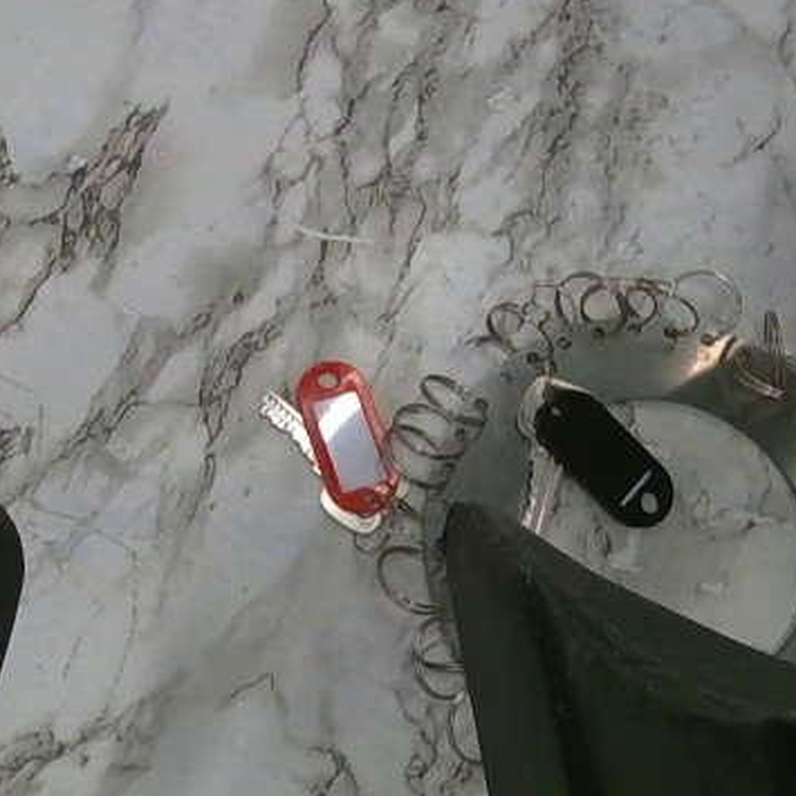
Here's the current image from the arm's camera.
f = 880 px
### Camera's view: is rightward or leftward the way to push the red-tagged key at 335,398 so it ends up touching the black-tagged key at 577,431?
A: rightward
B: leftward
A

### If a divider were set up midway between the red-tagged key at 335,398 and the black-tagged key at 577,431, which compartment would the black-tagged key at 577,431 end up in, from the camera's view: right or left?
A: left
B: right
B

